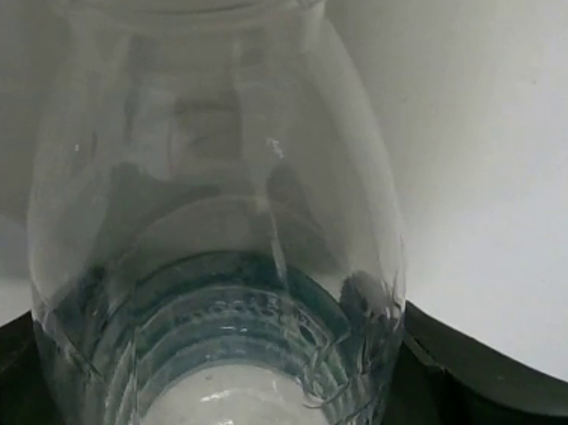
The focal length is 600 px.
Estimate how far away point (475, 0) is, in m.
0.102
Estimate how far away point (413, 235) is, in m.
0.146
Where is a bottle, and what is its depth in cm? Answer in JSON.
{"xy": [213, 223], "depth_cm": 12.7}
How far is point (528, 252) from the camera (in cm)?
15.4
